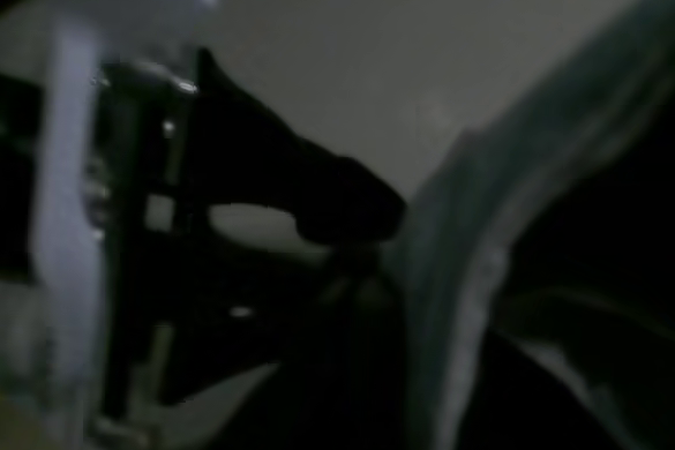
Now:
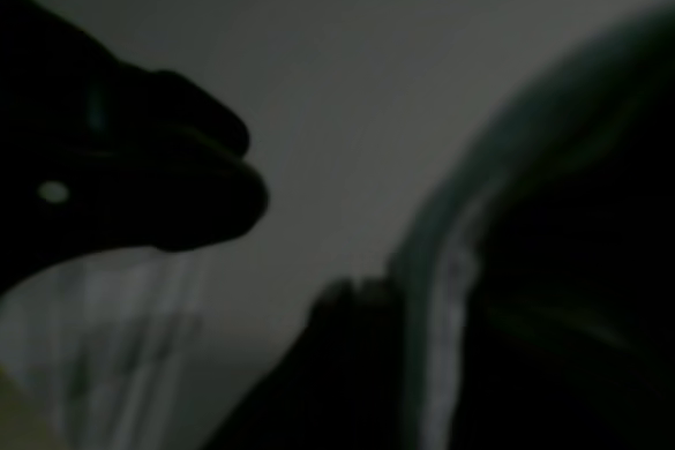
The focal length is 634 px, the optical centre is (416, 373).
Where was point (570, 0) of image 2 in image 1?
out of view
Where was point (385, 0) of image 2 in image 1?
out of view
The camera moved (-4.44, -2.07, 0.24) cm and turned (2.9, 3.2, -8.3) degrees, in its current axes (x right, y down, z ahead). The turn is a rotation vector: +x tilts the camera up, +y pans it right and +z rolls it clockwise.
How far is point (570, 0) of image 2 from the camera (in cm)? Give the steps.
In image 1: out of view, so can't triangulate
Depth by eye ≈ 28.7 cm
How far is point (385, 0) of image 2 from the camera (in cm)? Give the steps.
In image 1: out of view, so can't triangulate
Depth by eye ≈ 30.0 cm
